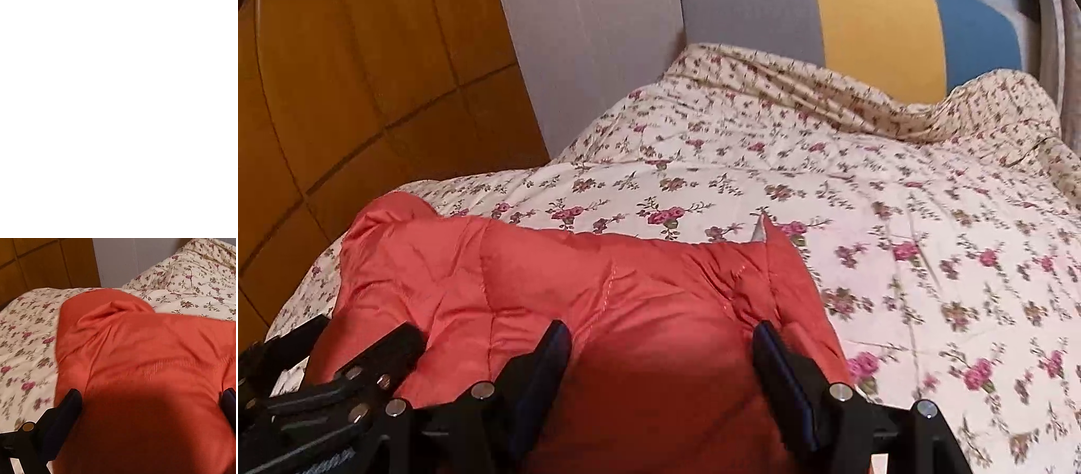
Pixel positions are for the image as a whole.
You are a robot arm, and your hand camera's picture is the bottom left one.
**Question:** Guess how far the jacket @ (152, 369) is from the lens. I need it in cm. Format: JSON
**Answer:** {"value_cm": 11.2}

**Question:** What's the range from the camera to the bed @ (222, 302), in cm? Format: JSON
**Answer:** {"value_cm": 31.0}

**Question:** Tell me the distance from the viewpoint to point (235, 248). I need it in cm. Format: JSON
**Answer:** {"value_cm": 57.0}

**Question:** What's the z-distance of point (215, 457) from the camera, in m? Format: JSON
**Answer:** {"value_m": 0.065}

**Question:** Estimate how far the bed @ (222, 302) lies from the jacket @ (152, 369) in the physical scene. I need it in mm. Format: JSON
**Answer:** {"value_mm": 309}

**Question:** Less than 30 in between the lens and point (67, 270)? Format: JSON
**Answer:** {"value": false}

